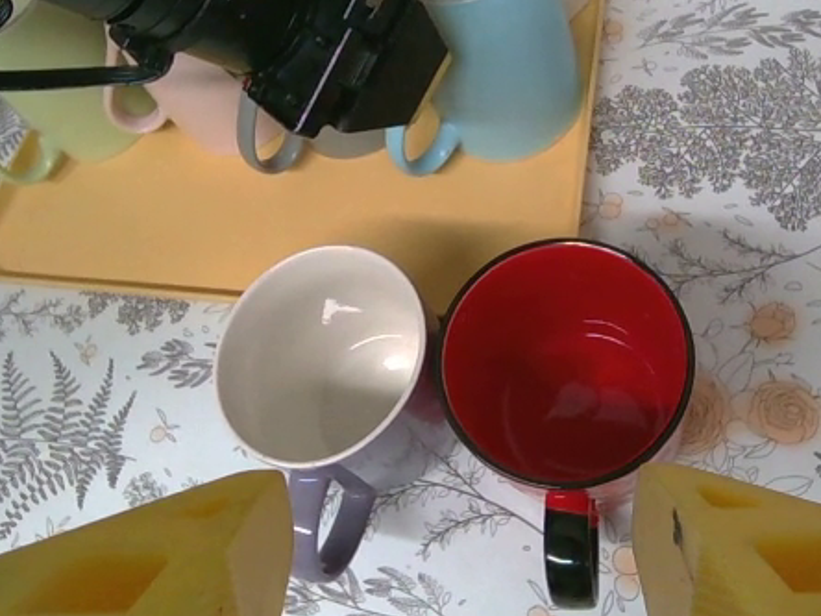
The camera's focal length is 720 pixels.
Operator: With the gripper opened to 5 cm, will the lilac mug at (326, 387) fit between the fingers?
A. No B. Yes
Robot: A
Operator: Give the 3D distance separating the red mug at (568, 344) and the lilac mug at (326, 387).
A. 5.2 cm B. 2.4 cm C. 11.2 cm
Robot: C
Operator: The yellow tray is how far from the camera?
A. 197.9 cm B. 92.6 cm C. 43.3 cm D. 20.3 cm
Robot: C
